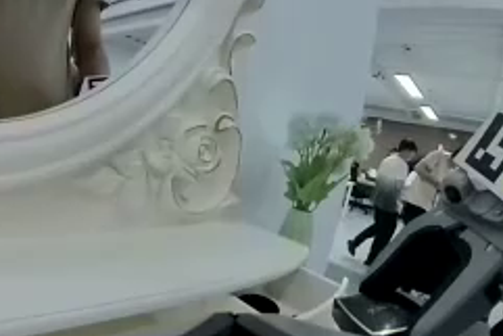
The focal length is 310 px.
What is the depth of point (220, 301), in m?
0.294
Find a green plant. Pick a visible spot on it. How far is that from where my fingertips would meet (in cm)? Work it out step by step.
Where the fingertips would meet: pixel (255, 305), depth ≈ 11.0 cm
Green plant: pixel (324, 147), depth ≈ 45.5 cm
Forward = object depth - fingertip depth = 45.5 - 11.0 = 34.5 cm
Right of the fingertips ≈ 12.7 cm
Down from the fingertips ≈ -7.4 cm
Straight-line distance = √(forward² + right² + down²) = √(34.5² + 12.7² + (-7.4)²) = 37.5 cm
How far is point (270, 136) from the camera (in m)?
0.506
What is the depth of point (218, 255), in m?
0.327
